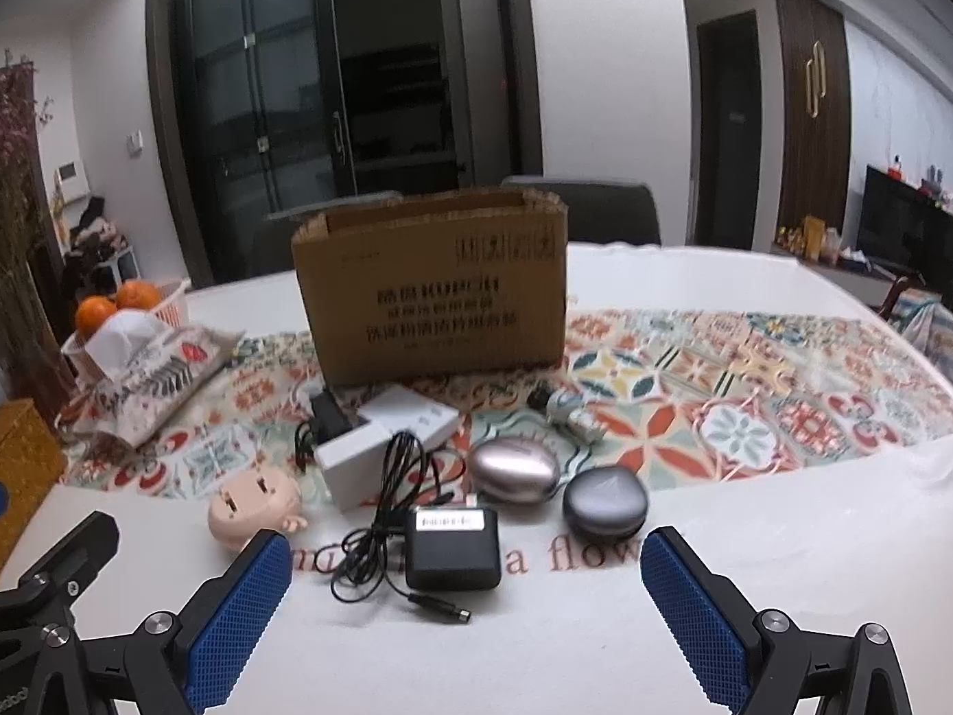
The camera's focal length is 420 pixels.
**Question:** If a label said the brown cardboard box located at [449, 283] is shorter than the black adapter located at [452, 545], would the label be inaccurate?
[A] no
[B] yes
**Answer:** B

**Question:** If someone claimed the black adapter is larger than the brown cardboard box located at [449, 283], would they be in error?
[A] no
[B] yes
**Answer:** B

